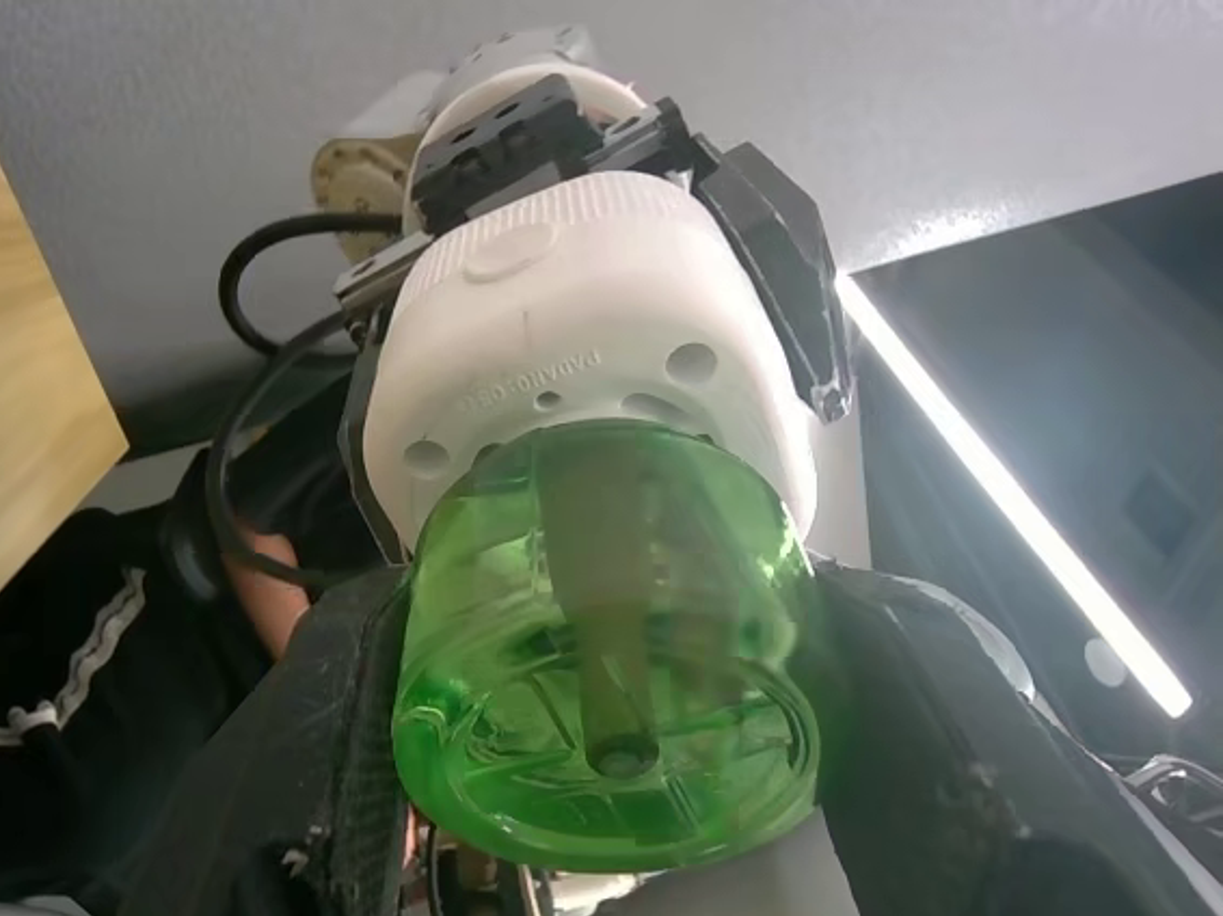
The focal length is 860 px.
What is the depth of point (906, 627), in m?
0.073
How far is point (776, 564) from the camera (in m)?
0.078
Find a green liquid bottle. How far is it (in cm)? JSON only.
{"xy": [601, 714], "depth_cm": 7.4}
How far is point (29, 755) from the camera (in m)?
0.791
